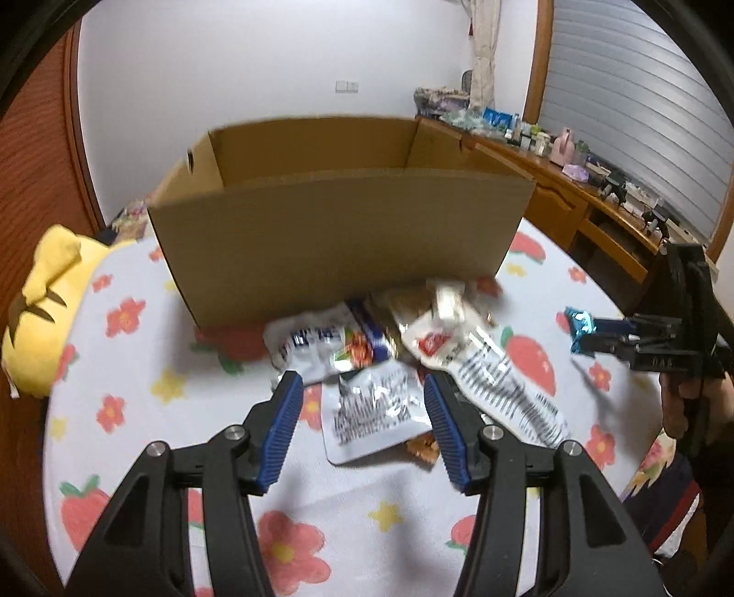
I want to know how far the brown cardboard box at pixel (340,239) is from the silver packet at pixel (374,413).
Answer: 0.115 m
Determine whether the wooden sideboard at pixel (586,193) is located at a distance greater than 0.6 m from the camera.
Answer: Yes
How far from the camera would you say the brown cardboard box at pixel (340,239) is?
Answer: 0.187 m
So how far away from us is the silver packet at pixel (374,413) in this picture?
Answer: 0.160 m
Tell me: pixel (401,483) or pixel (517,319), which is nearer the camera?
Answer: Pixel (401,483)
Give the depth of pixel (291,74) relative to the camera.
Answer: 1.353 m
